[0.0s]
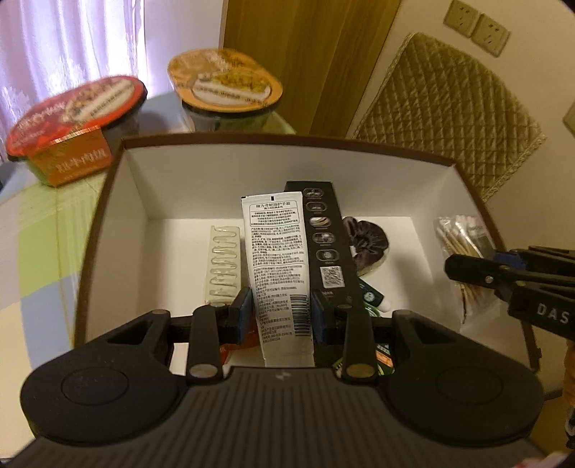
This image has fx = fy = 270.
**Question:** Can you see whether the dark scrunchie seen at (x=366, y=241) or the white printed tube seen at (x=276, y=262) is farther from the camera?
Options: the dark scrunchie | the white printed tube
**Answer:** the dark scrunchie

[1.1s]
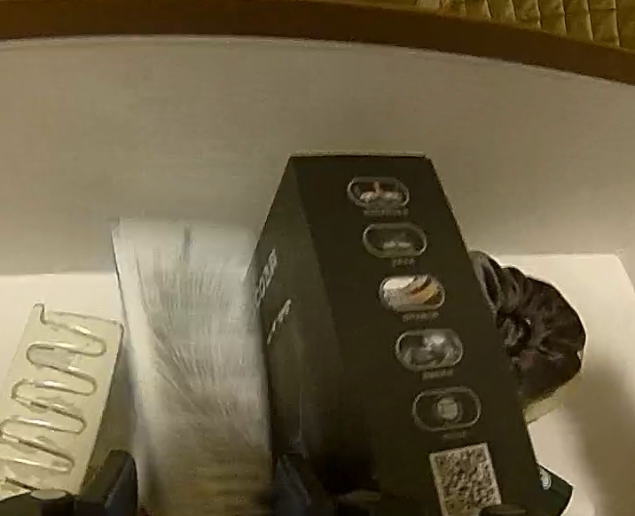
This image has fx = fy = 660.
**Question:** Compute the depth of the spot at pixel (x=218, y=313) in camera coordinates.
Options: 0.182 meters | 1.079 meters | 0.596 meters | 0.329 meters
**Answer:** 0.182 meters

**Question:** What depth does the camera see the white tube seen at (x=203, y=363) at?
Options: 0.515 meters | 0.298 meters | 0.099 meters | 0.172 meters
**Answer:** 0.172 meters

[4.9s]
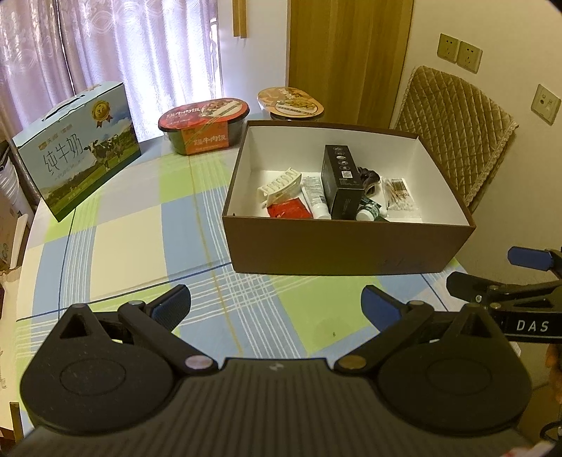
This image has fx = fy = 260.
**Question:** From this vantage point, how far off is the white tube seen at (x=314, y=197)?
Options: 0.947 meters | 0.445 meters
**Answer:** 0.445 meters

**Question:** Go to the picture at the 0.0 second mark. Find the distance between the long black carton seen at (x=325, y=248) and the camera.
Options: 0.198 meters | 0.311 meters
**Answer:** 0.198 meters

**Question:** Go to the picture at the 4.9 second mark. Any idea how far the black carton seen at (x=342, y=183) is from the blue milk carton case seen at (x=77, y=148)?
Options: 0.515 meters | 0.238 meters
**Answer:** 0.515 meters

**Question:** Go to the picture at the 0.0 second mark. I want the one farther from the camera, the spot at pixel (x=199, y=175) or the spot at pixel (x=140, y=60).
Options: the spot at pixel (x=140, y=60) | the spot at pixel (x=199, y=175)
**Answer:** the spot at pixel (x=140, y=60)

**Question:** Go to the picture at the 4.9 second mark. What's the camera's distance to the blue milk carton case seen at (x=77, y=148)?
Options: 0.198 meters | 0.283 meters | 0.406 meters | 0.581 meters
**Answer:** 0.406 meters

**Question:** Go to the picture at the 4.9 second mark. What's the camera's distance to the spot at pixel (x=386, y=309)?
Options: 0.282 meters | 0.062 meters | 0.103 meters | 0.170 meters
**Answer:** 0.103 meters

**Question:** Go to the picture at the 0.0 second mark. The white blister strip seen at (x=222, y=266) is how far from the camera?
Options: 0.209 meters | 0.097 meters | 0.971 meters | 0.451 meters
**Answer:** 0.209 meters

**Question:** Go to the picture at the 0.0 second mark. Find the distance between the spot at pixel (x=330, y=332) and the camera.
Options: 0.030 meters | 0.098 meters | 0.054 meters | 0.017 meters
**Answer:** 0.098 meters

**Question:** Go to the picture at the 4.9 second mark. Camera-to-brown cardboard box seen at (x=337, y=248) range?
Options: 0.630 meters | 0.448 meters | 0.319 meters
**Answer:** 0.319 meters

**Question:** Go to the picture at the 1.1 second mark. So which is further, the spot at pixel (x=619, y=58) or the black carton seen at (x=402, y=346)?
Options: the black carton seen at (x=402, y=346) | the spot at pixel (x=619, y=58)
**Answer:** the spot at pixel (x=619, y=58)

